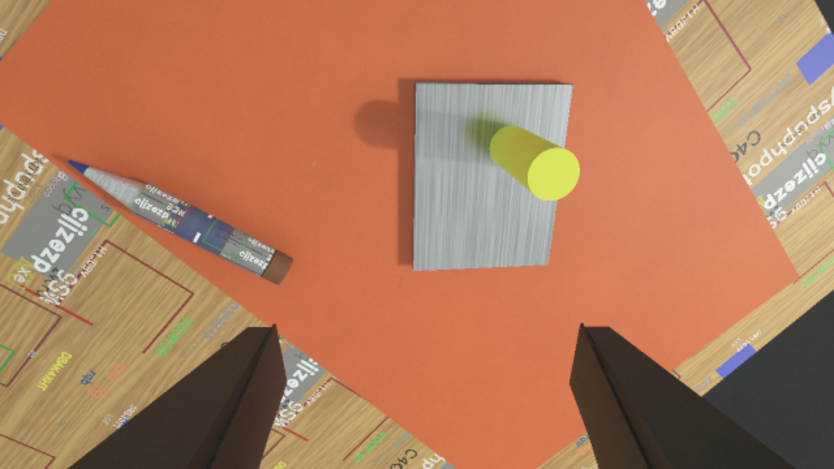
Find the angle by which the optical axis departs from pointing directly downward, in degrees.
24°
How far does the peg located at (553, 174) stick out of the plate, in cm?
5.8 centimeters
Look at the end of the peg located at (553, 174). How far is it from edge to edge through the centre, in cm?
2.3 centimeters
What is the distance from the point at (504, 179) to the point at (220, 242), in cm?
15.6 centimeters
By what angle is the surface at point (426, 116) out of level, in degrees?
0°
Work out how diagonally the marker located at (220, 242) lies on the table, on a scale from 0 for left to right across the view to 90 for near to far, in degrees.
35°
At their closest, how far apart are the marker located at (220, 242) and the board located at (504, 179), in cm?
6.8 centimeters
